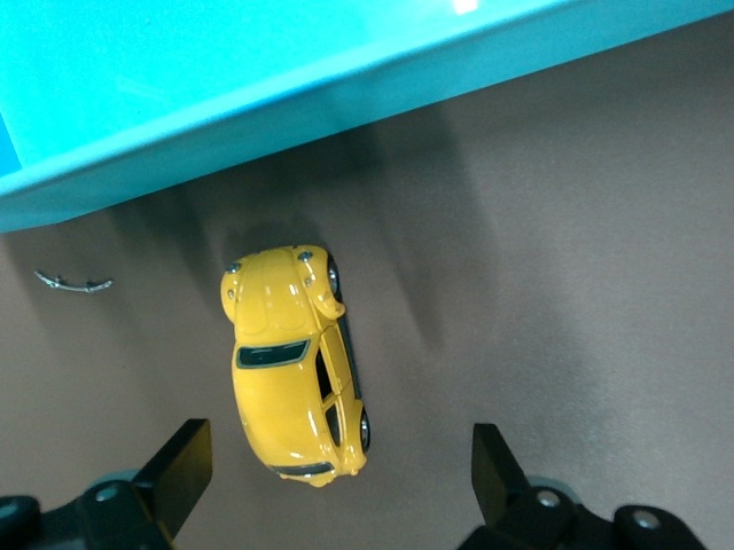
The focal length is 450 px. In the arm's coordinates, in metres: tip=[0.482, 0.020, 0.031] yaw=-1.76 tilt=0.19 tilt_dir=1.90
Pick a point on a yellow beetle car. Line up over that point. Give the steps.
Yellow beetle car: pixel (294, 372)
Going straight down, the gripper lands at: (355, 417)
Offset right in the picture ≈ -0.018 m
Offset up in the picture ≈ 0.027 m
Picture right, in the arm's axes = (cos(yaw), sin(yaw)) = (cos(-1.76), sin(-1.76)) = (-0.188, -0.982)
Picture up, in the arm's axes = (-sin(yaw), cos(yaw)) = (0.982, -0.188)
Move = offset right × picture right + offset up × picture up = -0.018 × (-0.188, -0.982) + 0.027 × (0.982, -0.188) = (0.030, 0.013) m
Goal = tip + move = (0.482, 0.020) + (0.030, 0.013) = (0.512, 0.033) m
Distance to move = √(0.030² + 0.013²) = 0.033 m
Lined up to begin with (within 0.02 m)? 0.033 ≥ 0.02, so no
